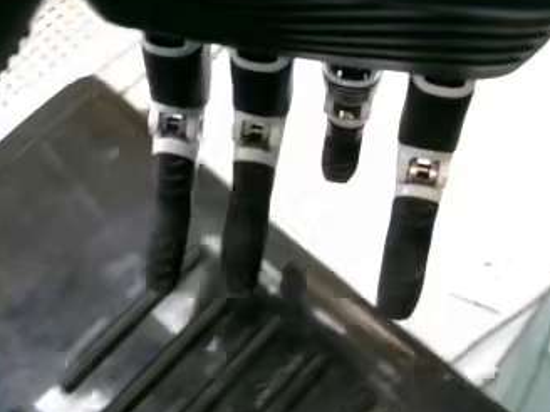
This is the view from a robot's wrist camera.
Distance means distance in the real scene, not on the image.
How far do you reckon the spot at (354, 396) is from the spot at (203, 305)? 60 millimetres
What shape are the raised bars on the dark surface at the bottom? Long, straight and narrow
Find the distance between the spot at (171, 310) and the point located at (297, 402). 53 millimetres
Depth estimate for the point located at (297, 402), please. 200 millimetres
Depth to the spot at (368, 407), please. 200 millimetres
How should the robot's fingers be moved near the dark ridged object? Move them slowly and lightly so they don't snag or press hard on the raised bars.
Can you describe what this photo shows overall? A black robotic hand with jointed fingers, banded in white or silver at the joints, reaches down from the top of the view. Below it is a dark, flat object with raised parallel bars and a straight edge. The background is mostly bright white, with a pale greenish area in the lower right corner.
